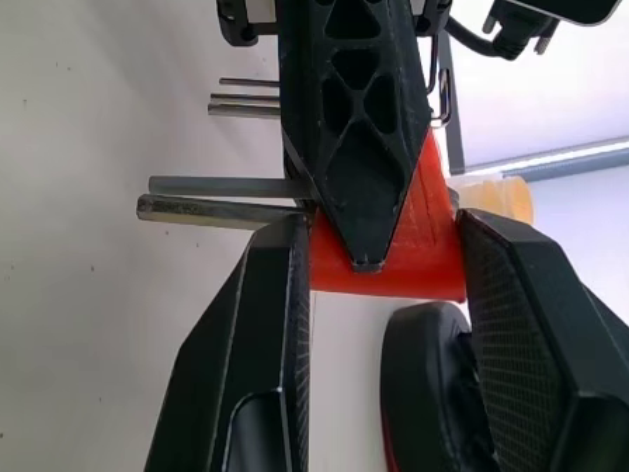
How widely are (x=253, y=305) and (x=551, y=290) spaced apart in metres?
0.037

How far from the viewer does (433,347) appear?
34.1cm

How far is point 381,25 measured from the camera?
9.6 centimetres

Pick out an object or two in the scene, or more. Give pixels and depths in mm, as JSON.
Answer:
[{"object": "holder", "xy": [409, 260], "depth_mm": 95}, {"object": "protruding rods", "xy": [221, 204], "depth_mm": 105}]

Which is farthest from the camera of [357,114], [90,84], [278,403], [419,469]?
[419,469]

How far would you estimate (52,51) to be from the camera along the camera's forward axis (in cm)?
12.7

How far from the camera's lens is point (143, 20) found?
6.37 inches

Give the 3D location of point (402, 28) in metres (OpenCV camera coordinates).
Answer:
(0.016, -0.037, 0.098)

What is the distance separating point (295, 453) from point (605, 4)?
13.5 centimetres

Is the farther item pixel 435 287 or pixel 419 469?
pixel 419 469

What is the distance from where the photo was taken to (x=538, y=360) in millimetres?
65

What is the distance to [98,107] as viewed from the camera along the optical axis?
139mm

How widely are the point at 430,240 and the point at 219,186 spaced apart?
0.134 ft

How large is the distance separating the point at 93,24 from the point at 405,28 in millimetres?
89

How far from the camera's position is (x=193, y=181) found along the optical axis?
107 mm

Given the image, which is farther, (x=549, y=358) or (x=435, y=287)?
(x=435, y=287)

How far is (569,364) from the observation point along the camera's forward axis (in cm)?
6.2

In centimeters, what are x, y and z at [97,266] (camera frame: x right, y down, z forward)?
(-5.0, 0.7, 12.6)
